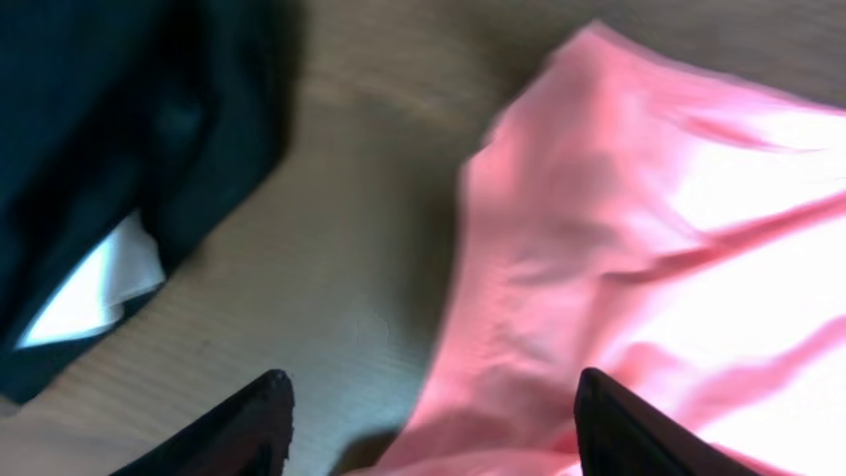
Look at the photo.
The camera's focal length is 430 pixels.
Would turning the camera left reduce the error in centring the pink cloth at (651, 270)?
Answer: no
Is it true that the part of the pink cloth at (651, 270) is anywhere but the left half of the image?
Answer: yes
